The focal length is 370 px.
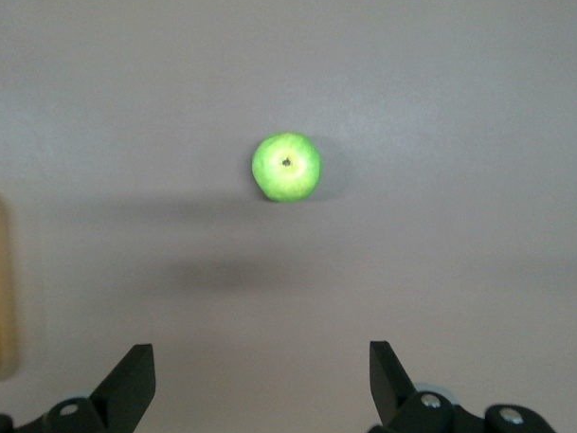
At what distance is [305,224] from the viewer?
0.455 metres

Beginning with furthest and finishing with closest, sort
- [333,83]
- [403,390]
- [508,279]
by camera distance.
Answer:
[508,279]
[333,83]
[403,390]

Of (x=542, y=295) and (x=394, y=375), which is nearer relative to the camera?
(x=394, y=375)

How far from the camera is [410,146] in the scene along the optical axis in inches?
17.19

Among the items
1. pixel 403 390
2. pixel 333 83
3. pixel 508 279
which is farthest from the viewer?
pixel 508 279

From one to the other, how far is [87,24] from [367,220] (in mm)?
408

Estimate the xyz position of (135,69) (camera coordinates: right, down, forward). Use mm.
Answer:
(-183, -176, 434)

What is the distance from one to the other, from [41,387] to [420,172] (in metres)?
0.579

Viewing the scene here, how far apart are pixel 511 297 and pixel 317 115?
332mm

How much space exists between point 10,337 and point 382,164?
1.775 ft

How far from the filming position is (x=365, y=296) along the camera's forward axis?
466 millimetres

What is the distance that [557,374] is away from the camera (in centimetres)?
47.3

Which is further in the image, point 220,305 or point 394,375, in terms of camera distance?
point 220,305

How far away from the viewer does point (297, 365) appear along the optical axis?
0.483 m

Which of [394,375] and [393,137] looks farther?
[393,137]

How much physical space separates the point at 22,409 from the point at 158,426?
7.58 inches

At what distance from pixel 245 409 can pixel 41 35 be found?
0.537 metres

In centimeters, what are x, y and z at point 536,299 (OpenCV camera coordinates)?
(31.3, 10.5, 46.0)

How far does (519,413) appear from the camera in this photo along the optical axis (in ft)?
0.310

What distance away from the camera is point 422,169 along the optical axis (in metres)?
0.440

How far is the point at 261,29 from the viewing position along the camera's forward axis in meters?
0.423

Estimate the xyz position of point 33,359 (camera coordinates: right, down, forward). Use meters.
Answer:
(-0.348, 0.195, 0.494)

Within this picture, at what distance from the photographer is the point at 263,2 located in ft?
1.371
